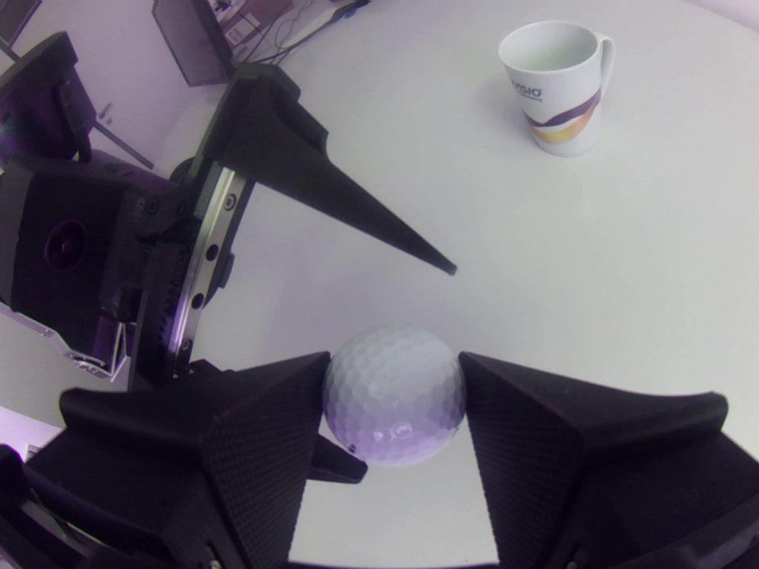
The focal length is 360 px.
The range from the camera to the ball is 0.10 m.
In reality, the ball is 0.05 m wide.
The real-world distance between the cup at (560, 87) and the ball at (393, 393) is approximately 0.23 m.
